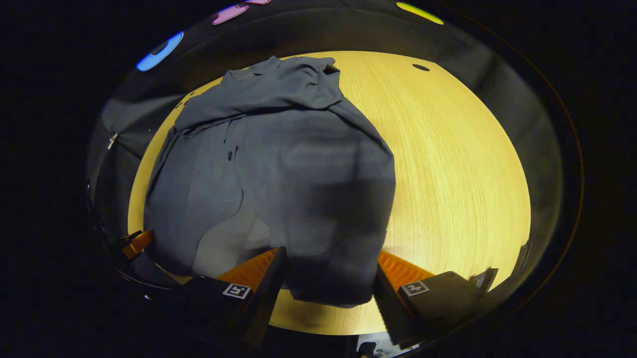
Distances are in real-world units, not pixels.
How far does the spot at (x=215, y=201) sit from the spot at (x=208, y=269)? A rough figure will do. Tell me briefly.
Straight line: 11 cm.
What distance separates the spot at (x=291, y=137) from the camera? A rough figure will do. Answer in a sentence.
It's 20 cm away.
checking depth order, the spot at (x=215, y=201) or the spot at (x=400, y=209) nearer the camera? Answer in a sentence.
The nearer one is the spot at (x=400, y=209).
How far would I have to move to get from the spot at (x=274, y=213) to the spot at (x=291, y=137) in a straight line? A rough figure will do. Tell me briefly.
Close to 11 cm.
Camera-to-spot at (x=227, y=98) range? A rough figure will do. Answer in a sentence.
The depth is 23 cm.
